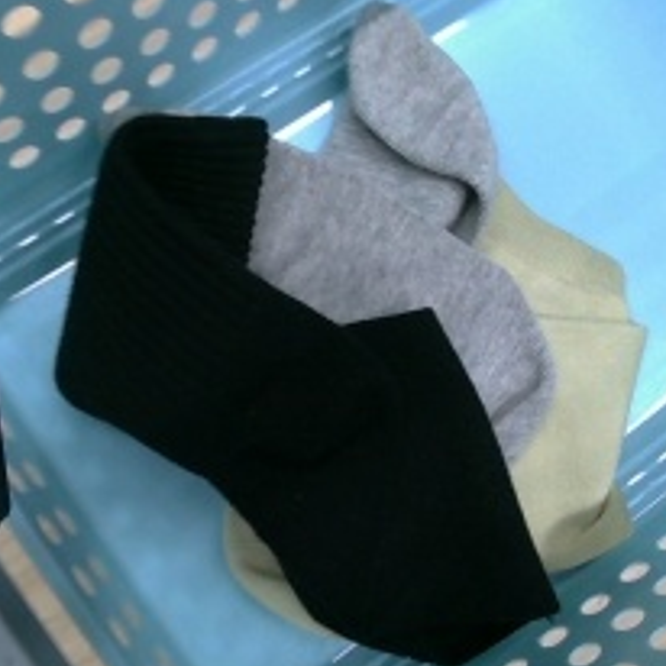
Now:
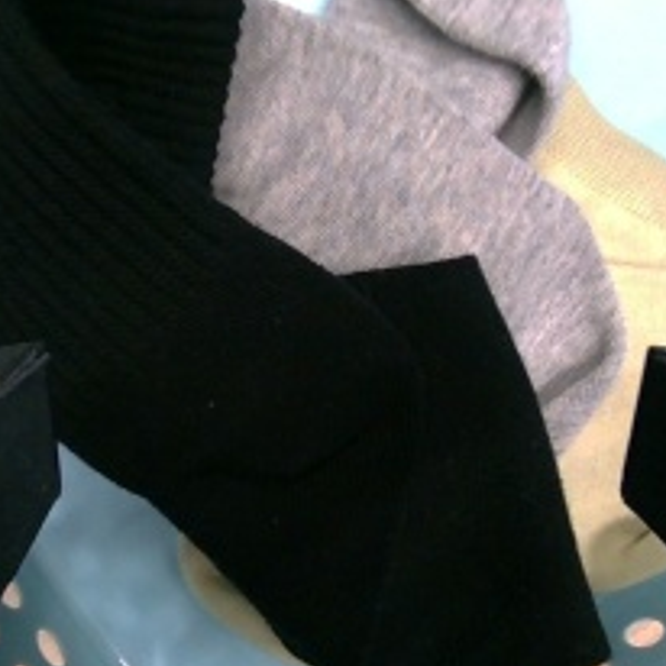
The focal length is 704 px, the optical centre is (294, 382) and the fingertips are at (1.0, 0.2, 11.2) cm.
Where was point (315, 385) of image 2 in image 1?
[323, 397]
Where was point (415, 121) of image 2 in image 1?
[388, 220]
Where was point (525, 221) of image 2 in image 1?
[471, 286]
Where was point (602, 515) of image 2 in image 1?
[557, 512]
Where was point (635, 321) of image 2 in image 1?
[565, 358]
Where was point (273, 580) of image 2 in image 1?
[298, 546]
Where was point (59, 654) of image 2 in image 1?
[136, 621]
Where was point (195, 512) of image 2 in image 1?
[241, 488]
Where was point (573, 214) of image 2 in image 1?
[507, 281]
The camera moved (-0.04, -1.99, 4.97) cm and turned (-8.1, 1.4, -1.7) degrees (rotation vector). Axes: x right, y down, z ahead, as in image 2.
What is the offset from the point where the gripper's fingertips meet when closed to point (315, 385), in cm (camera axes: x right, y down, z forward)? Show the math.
Match in image 1: (323, 397)
Lens distortion: small
Without the rotation = (323, 397) rotated by (8.1, -1.4, 1.7) degrees = (307, 298)
Shift in y = 298 − 385 = -87 px
Pixels from centre = 298 − 382 = -84 px
Depth = (focal length × move down − pixels from centre × move ahead) / shift = (704 × (-1.99) − (-84) × 4.97) / (-87) = (-1400.96 − (-417.48)) / (-87) = -983.48 / (-87) = 11.3 cm
Right of the camera = (x − centre x) × depth / focal length = (315 − 294) × 11.3 / 704 = 0.3 cm
Down from the camera = (y − centre y) × depth / focal length = (385 − 382) × 11.3 / 704 = 0.0 cm
From the fingertips = (right, down, depth) − fingertips = (0.3, 0.0, 11.3) − (1.0, 0.2, 11.2) = (-0.7, -0.2, 0.1) cm
Is that point where the fingertips would close? yes
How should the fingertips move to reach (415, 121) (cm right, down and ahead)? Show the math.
Match in image 1: (388, 220)
Lens distortion: small
Without the rotation = (388, 220) rotated by (8.1, -1.4, 1.7) degrees = (381, 114)
Shift in x = 381 − 415 = -34 px
Pixels from centre = 381 − 294 = 87 px
Depth = (focal length × move right − pixels from centre × move ahead) / shift = (704 × (-0.04) − 87 × 4.97) / (-34) = (-28.16 − 432.39) / (-34) = -460.55 / (-34) = 13.5 cm
Right of the camera = (x − centre x) × depth / focal length = (415 − 294) × 13.5 / 704 = 2.3 cm
Down from the camera = (y − centre y) × depth / focal length = (121 − 382) × 13.5 / 704 = -5.0 cm
From the fingertips = (right, down, depth) − fingertips = (2.3, -5.0, 13.5) − (1.0, 0.2, 11.2) = (1.3, -5.2, 2.3) cm
Is that point where the fingertips would close? no
